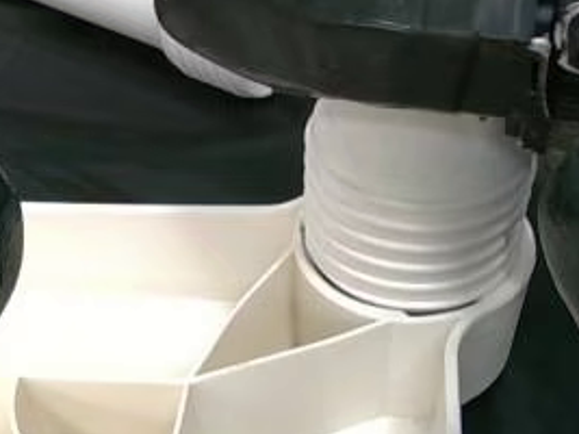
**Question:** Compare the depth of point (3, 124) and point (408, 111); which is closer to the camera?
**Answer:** point (408, 111)

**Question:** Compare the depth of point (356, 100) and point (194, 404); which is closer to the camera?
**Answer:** point (356, 100)

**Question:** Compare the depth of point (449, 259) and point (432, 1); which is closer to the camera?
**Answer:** point (432, 1)

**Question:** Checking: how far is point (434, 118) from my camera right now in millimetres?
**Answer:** around 168 millimetres

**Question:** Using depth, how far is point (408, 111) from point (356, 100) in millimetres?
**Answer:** around 16 millimetres

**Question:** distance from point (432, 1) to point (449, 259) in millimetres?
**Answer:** around 72 millimetres

